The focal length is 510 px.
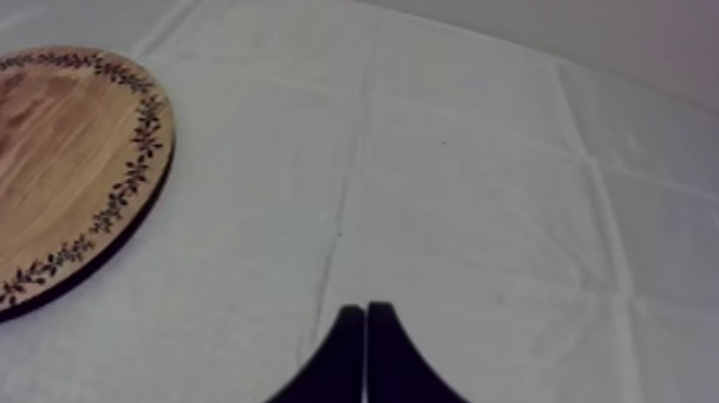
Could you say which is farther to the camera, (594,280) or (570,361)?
(594,280)

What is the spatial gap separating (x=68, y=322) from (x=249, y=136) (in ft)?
0.665

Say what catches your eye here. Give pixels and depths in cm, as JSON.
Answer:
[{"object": "grey-white cloth", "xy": [481, 192], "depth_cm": 40.1}]

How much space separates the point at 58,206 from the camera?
307 millimetres

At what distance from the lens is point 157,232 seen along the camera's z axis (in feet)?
1.044

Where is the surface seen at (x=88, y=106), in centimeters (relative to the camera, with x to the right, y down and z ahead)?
(-23.0, -8.0, 38.1)

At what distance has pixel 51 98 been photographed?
383mm

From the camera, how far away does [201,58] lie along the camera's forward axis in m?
0.465

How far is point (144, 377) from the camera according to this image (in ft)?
0.810

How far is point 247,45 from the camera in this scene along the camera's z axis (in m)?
0.492

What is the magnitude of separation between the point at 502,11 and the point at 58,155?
514 millimetres

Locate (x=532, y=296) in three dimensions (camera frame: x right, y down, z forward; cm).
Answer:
(12.1, 6.7, 33.7)

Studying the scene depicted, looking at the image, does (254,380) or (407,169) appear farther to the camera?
(407,169)

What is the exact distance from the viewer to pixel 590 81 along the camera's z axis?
0.581 meters

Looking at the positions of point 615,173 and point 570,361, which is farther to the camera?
point 615,173

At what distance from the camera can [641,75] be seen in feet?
1.976

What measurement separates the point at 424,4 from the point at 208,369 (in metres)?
0.497

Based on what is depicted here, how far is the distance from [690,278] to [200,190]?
1.358 ft
